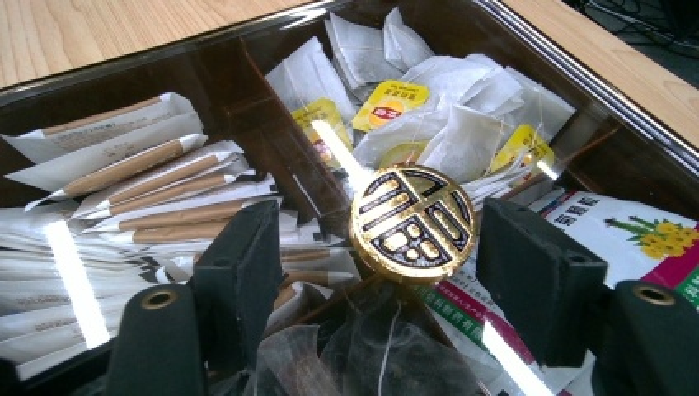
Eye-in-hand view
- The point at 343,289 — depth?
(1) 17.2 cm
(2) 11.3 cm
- 2
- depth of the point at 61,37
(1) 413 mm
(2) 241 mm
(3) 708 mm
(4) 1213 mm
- 2
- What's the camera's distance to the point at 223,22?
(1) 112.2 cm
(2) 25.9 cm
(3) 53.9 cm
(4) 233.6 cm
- 2
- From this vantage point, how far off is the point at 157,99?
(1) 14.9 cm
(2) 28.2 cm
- 1
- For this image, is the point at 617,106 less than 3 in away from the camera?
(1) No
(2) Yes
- 1
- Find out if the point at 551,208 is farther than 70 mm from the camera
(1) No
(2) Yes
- 2
